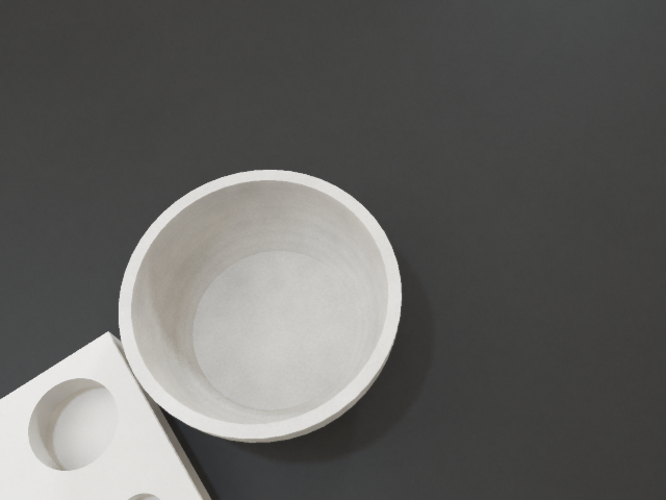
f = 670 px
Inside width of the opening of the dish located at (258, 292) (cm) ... 9.6
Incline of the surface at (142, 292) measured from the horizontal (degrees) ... 87
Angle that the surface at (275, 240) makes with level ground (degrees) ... 55
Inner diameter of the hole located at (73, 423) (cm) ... 3.5
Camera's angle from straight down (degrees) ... 24
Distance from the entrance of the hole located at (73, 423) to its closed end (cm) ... 1.5
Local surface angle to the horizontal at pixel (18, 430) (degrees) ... 0
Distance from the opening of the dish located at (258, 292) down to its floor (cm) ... 4.1
